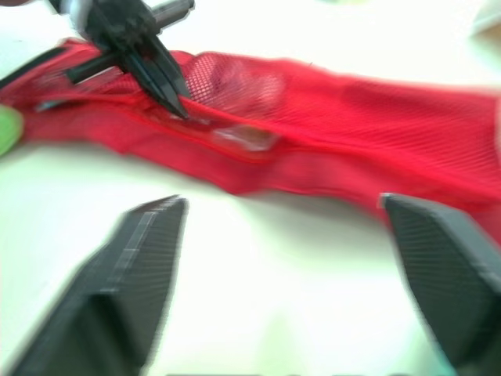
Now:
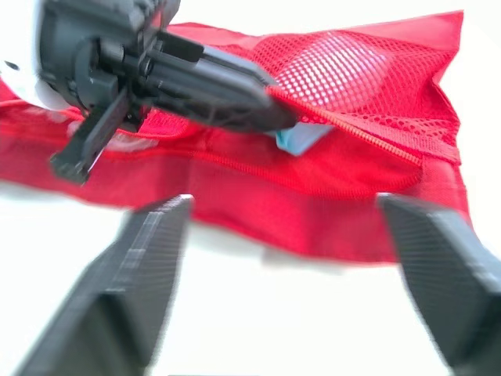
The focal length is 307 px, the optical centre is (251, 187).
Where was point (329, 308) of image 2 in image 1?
[320, 356]
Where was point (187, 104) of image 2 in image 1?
moved
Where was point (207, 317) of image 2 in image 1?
[219, 318]
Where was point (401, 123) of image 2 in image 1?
hidden
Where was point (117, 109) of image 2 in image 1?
moved
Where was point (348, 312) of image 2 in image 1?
[335, 366]
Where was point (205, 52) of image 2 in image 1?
moved
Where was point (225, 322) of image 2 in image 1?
[231, 328]
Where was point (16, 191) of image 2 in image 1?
[111, 155]
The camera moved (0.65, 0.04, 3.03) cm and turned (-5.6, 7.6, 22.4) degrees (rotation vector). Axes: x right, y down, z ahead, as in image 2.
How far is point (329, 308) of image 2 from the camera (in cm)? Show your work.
In image 1: (320, 356)
Lens distortion: small
With the camera's turn undone = (320, 356) rotated by (5.6, -7.6, -22.4) degrees = (326, 287)
Parallax in y = 287 - 308 = -21 px
Pixels from centre = 287 - 187 = 100 px
Depth = (focal length * move down - pixels from centre * move ahead) / parallax = (307 * 0.04 - 100 * 3.03) / (-21) = (12.28 - 303) / (-21) = -290.72 / (-21) = 13.8 cm
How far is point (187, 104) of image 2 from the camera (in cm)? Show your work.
In image 1: it moved, so can't triangulate
Depth: about 14.7 cm
